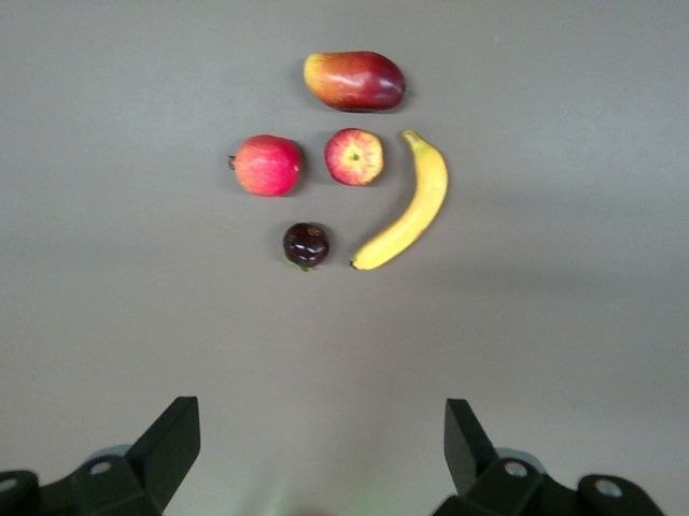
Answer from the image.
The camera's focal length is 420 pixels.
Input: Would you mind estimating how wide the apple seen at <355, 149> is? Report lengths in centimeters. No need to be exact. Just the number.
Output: 7
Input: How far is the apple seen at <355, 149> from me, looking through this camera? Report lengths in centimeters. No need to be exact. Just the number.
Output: 49
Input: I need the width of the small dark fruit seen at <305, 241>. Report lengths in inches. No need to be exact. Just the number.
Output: 2
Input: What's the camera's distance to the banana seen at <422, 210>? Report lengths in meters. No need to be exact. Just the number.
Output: 0.52
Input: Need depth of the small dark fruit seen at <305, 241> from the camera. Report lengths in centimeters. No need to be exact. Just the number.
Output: 53
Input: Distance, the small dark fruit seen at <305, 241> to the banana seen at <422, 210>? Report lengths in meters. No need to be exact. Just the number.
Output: 0.15
